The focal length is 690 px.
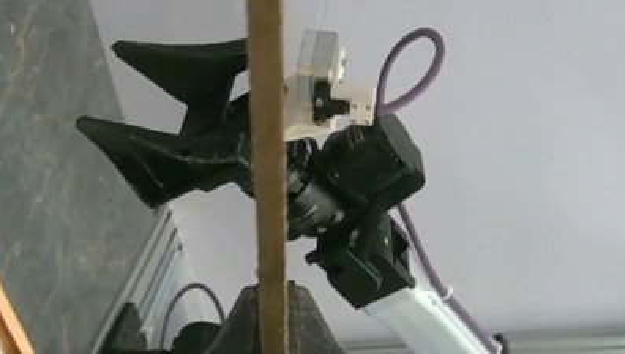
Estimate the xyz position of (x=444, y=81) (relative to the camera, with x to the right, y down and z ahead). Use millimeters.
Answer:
(163, -118, 864)

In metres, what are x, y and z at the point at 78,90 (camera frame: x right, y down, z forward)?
(-0.257, -0.094, 0.742)

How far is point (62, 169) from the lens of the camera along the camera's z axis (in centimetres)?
68.5

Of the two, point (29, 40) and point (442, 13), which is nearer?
point (29, 40)

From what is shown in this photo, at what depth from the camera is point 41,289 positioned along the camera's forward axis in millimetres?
623

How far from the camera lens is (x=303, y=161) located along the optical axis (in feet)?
1.726

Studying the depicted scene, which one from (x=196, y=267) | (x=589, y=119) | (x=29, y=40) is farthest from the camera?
(x=196, y=267)

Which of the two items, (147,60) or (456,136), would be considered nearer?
(147,60)

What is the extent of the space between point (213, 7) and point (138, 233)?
0.973ft

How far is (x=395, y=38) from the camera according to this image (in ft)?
2.773

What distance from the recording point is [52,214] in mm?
656

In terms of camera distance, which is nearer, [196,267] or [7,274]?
[7,274]

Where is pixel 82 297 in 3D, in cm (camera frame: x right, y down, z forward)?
(-24.1, 12.6, 70.1)

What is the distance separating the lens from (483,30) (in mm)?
830

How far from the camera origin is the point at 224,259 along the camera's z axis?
103.4cm

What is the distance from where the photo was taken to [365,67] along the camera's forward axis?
0.860 meters

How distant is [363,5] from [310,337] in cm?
75.9

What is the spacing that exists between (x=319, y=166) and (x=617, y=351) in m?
0.703

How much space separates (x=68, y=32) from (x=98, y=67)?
0.071 meters

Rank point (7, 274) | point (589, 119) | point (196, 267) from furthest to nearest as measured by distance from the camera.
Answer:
1. point (196, 267)
2. point (589, 119)
3. point (7, 274)

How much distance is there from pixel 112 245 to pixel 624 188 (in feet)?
2.156

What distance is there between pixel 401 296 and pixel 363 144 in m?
0.154

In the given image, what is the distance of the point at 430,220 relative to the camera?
95.5 centimetres
